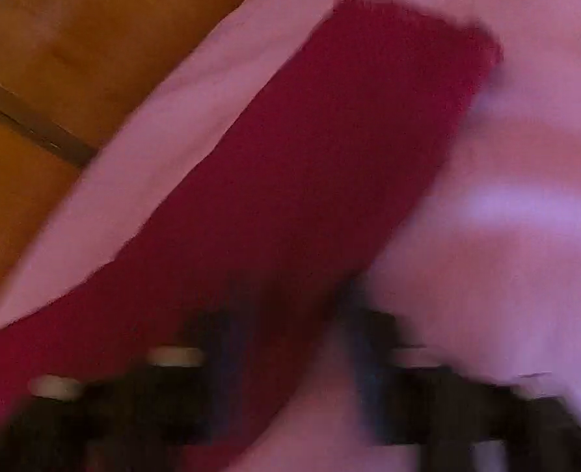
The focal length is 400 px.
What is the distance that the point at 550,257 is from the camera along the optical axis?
8.7 cm

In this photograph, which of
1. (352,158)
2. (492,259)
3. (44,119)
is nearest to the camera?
(492,259)

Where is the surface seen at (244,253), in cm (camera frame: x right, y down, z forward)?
(-1.7, 0.7, 14.5)

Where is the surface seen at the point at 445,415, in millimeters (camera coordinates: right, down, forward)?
(30, 36, 68)

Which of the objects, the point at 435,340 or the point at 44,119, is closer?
the point at 435,340

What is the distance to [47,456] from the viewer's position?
2.31 inches

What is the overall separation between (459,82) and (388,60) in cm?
3.1

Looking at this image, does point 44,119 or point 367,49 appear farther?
point 44,119

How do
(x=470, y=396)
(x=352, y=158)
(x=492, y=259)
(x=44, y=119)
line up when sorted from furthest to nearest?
(x=44, y=119)
(x=352, y=158)
(x=492, y=259)
(x=470, y=396)

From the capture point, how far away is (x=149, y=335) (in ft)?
0.518

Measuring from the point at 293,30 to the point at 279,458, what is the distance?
194 mm

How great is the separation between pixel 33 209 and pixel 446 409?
383 millimetres

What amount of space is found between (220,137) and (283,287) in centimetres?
9.2

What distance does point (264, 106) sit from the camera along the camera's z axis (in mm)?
165

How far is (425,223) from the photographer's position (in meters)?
0.111

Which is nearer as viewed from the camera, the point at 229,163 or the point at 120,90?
the point at 229,163

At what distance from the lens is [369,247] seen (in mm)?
119

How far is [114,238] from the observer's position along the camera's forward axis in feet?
0.683

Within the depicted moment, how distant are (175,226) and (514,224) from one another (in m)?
0.132

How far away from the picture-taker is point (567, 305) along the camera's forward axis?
0.081 meters

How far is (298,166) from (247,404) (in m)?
0.084

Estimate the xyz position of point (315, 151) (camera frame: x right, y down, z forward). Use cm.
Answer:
(0.9, -3.0, 14.2)

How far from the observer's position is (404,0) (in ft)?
0.486
